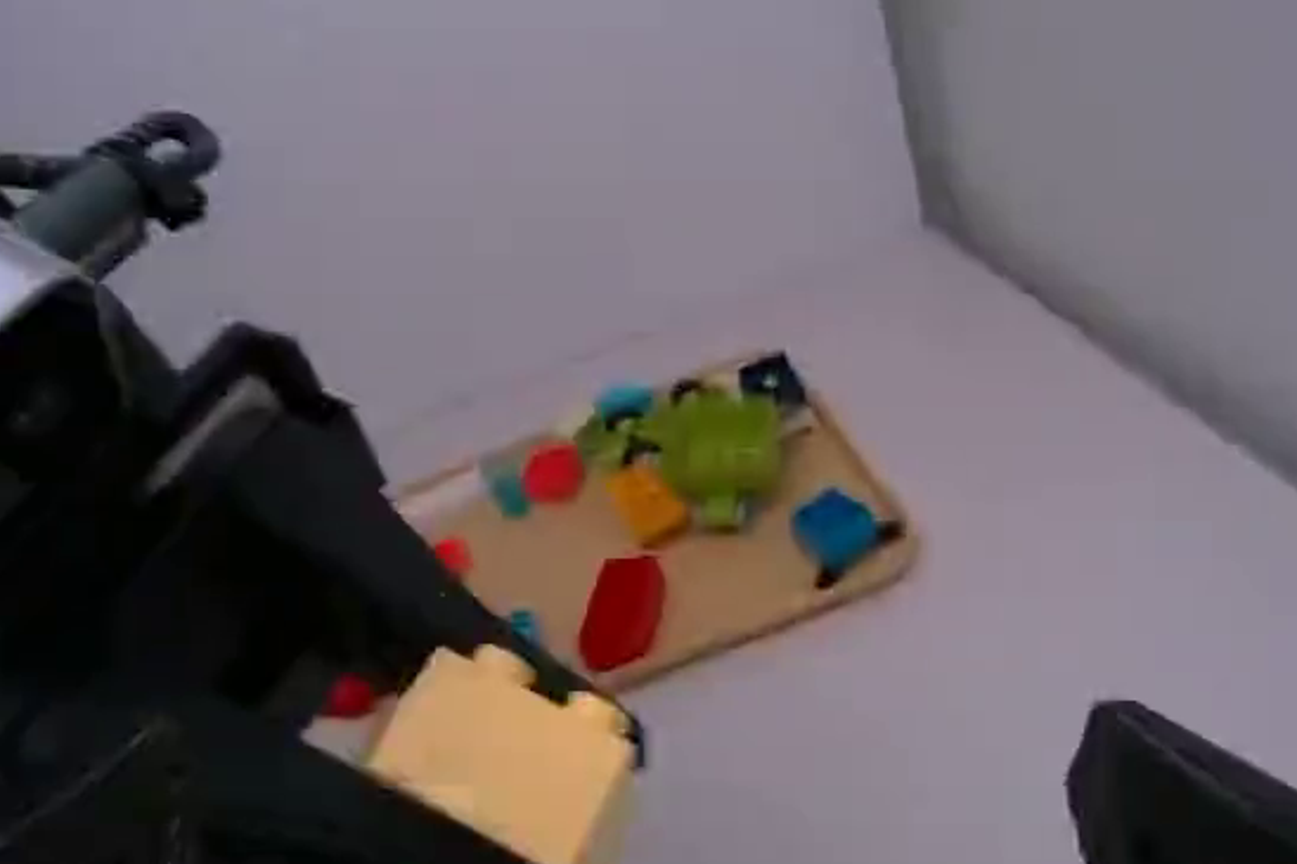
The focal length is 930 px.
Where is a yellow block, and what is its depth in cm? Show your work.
Pixel: (500, 763)
Opposite edges: (412, 685), (622, 825)
Size in the image = √((622 − 412)² + (825 − 685)²) = 252 px
Actual size ≈ 3.7 cm
Depth = focal length × actual size ÷ size in the image = 930 × 3.7 ÷ 252 = 13.7 cm
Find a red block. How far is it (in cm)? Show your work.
Pixel: (626, 616)
Opposite edges: (588, 604), (659, 623)
Size in the image = √((659 − 588)² + (623 − 604)²) = 73 px
Actual size ≈ 3.9 cm
Depth = focal length × actual size ÷ size in the image = 930 × 3.9 ÷ 73 = 49.7 cm
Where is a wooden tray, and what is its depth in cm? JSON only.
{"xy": [753, 585], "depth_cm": 49.7}
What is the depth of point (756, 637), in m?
0.470
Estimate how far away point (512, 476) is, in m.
0.641
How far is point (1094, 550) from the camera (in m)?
0.444
